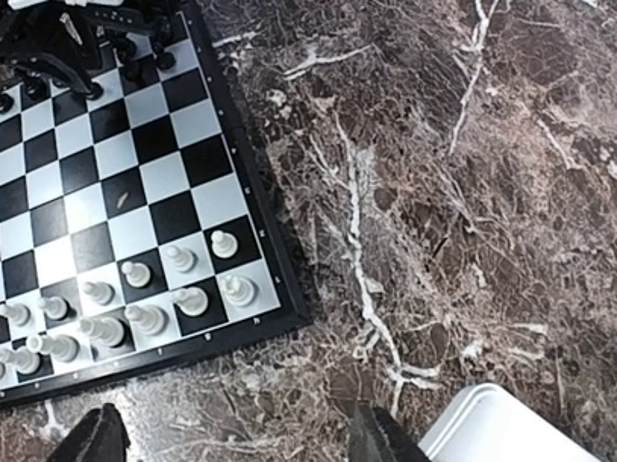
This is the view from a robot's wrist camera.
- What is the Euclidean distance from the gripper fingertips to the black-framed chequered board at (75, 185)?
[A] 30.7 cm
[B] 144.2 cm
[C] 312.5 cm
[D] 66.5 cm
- A
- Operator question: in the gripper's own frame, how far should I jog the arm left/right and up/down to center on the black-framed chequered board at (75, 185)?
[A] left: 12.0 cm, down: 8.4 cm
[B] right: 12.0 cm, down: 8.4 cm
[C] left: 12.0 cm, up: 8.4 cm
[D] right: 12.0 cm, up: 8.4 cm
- A
